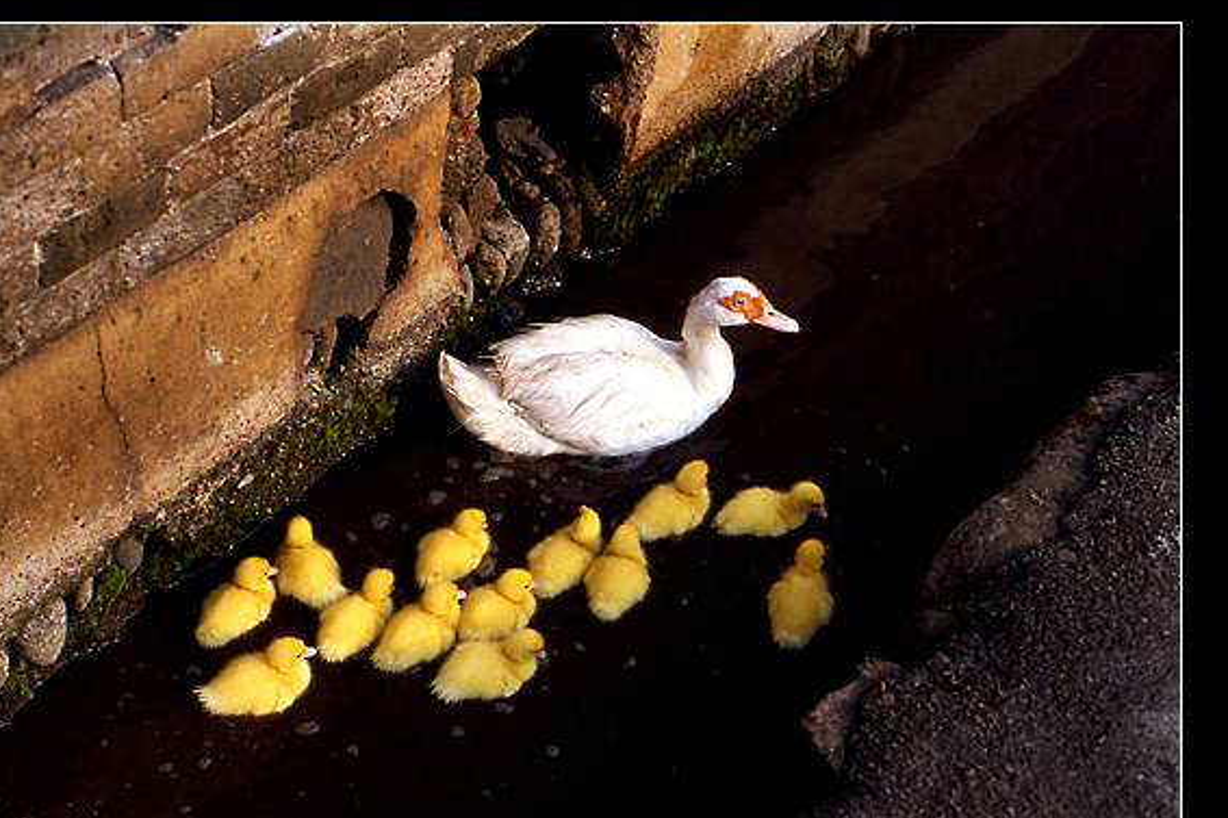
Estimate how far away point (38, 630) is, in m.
5.016
